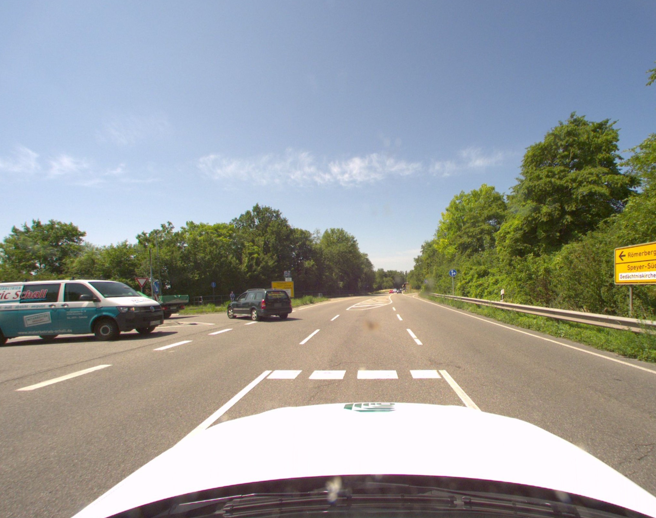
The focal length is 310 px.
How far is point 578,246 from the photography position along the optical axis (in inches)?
473

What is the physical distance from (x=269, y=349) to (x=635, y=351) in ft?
25.6

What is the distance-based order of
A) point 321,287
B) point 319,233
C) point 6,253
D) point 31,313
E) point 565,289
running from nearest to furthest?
1. point 31,313
2. point 565,289
3. point 6,253
4. point 321,287
5. point 319,233

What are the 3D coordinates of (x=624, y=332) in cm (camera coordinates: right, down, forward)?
(642, 155, 597)

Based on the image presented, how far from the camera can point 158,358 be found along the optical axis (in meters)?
7.07

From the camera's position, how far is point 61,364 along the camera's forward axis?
7.01 meters

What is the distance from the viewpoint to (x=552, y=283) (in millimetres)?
13275

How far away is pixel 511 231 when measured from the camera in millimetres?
18075

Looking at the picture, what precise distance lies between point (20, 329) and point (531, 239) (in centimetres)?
2272

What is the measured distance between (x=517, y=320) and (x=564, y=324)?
2.58 m

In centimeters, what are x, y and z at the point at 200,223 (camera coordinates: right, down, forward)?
(-1716, -464, 4597)

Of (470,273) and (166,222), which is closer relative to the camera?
(470,273)

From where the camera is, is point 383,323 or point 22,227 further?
point 22,227

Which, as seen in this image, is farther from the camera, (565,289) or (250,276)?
(250,276)

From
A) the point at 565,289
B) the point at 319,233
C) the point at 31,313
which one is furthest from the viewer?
the point at 319,233

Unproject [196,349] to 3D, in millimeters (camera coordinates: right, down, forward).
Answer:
(-3166, 2216, 7955)

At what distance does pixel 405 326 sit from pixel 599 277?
740 cm

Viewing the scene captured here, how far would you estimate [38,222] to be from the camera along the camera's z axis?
1520 inches

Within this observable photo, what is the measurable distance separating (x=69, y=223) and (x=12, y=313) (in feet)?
113

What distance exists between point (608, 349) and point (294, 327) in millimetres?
9415

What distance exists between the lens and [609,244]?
11.0 metres

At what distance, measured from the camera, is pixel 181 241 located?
38.6m

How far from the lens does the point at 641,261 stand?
701cm
